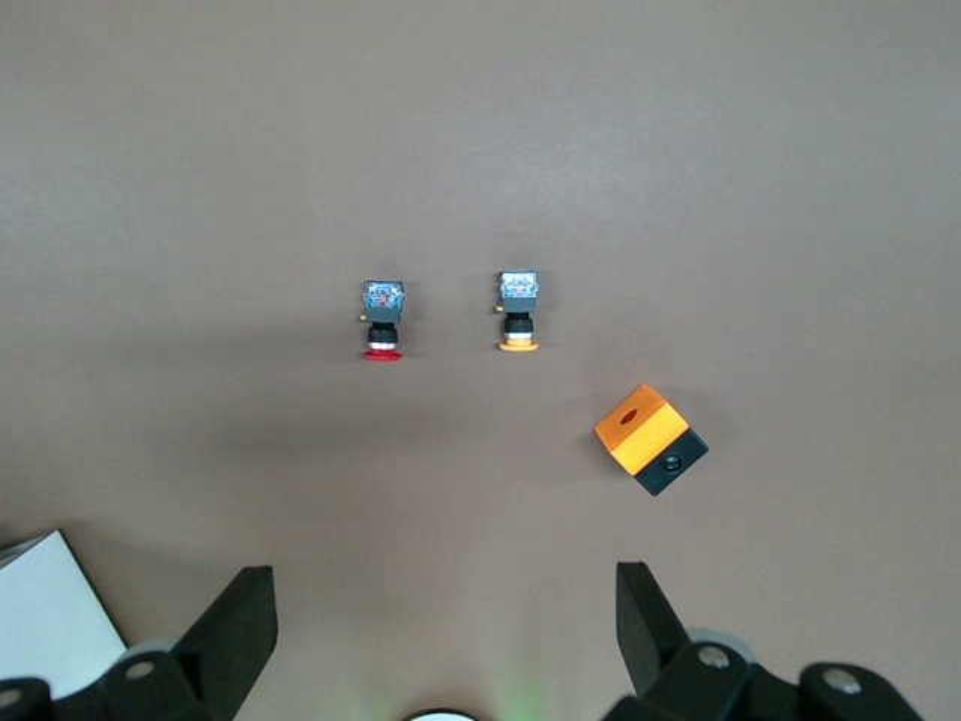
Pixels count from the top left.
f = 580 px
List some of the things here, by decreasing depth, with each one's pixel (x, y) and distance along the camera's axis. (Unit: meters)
1. white box: [54, 628]; 0.572 m
2. yellow and black block: [644, 434]; 0.542 m

